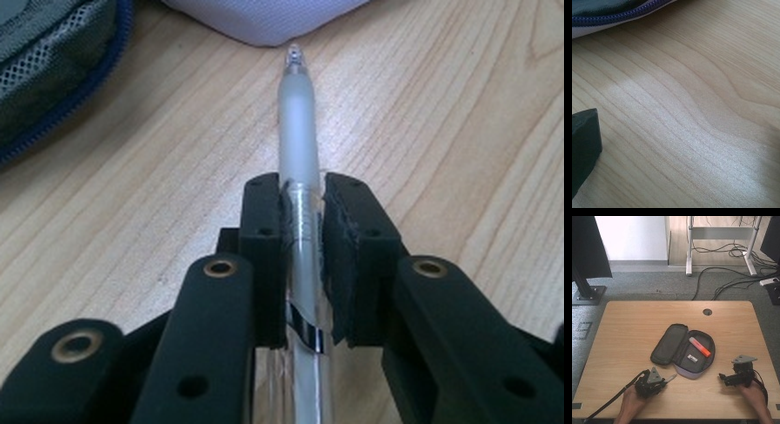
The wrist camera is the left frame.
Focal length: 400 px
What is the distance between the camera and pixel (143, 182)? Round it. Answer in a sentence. The image puts pixel (143, 182) at a depth of 0.12m.
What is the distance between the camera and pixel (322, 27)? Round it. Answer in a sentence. The image puts pixel (322, 27) at a depth of 0.15m.
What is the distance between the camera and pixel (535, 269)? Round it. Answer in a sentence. The image puts pixel (535, 269) at a depth of 0.11m.
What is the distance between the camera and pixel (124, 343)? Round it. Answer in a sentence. The image puts pixel (124, 343) at a depth of 0.06m.
